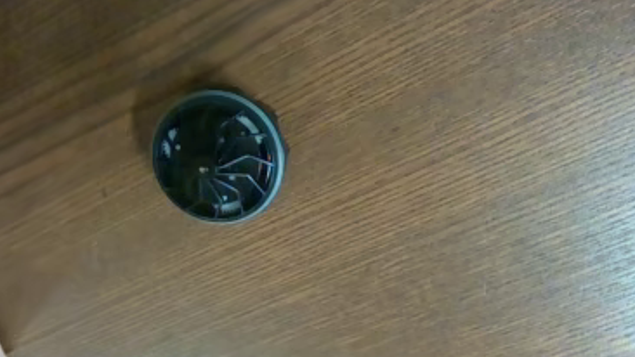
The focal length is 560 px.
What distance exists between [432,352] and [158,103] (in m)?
0.163

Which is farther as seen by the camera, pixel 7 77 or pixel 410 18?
pixel 7 77

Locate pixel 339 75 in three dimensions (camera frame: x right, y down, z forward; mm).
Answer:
(9, -41, 227)

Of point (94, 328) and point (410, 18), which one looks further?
point (94, 328)

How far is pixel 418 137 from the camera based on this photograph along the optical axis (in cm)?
22.9

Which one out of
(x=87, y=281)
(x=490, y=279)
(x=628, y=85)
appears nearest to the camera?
(x=628, y=85)

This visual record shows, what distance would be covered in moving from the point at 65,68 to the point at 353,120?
125 mm

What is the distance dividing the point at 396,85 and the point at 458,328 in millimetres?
110

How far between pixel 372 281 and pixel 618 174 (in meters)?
0.109

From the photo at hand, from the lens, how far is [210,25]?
229 millimetres

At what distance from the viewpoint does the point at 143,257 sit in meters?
0.257

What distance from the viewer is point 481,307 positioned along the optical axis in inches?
9.55

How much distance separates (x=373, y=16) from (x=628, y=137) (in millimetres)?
110

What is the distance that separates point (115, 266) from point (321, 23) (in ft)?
0.475

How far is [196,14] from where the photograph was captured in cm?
22.9

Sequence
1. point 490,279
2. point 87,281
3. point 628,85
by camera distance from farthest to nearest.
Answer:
point 87,281 > point 490,279 > point 628,85

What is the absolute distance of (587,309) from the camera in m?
0.237

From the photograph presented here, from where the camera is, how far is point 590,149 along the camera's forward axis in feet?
0.728

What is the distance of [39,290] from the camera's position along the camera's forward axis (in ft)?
0.882

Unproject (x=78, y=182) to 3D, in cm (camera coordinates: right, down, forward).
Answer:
(-10.7, 0.2, 25.3)

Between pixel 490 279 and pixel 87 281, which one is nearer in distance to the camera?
pixel 490 279

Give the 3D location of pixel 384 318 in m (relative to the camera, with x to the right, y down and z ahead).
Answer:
(0.030, 0.062, 0.249)

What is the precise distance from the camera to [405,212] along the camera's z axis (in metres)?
0.237
